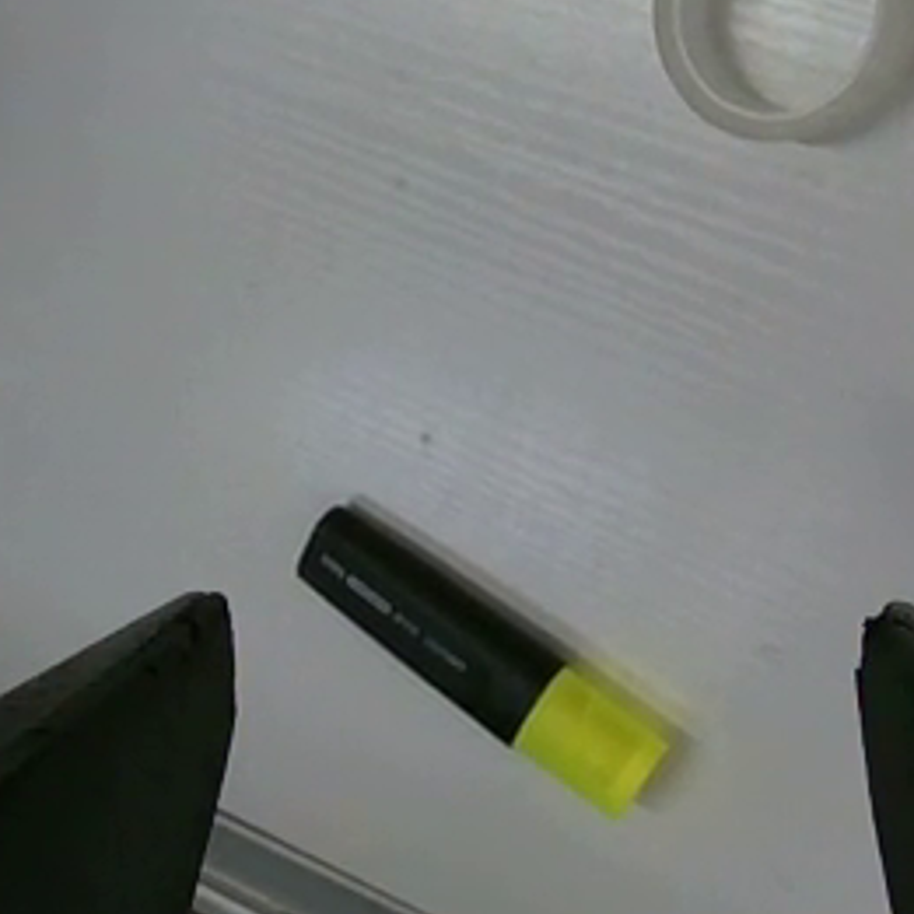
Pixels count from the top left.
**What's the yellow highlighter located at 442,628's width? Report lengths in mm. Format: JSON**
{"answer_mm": 27}

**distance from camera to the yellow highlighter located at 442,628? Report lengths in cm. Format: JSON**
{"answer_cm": 34.1}

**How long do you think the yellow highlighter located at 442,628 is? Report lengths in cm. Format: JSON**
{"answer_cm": 10.4}

